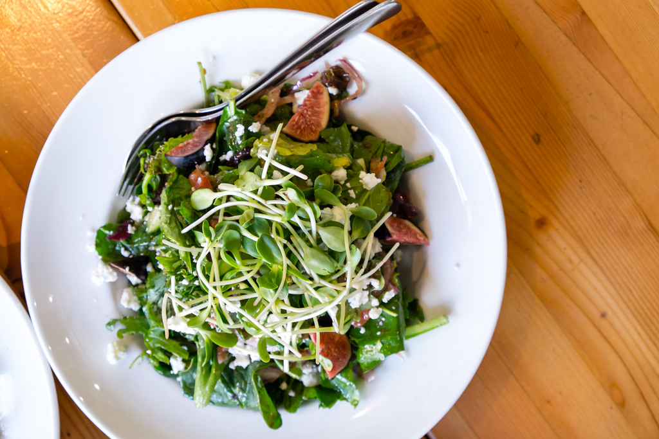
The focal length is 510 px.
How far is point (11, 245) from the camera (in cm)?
31.8
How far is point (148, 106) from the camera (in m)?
0.287
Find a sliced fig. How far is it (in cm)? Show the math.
Position in the image: (310, 115)
Opposite edges: (298, 139), (325, 87)
Apparent size = √((325 - 298)² + (139 - 87)²) = 59 px
Physical size ≈ 3.3 cm
Distance = focal length × physical size / apparent size = 510 × 3.3 / 59 = 28.5 cm
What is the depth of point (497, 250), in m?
0.274
